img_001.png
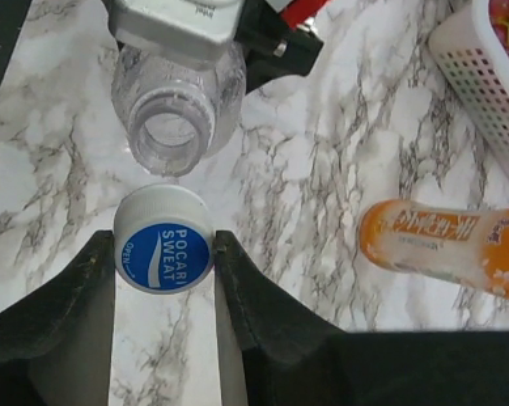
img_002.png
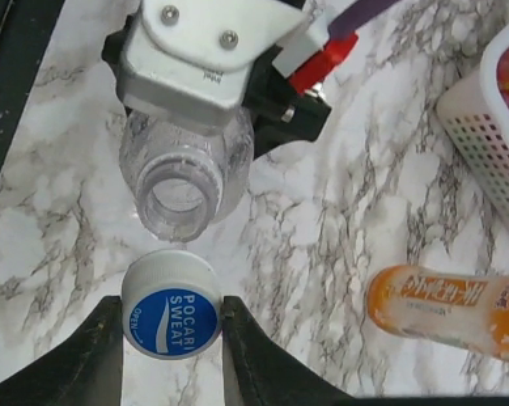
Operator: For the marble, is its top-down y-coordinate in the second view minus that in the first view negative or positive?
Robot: Positive.
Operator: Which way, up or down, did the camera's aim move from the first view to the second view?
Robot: Up.
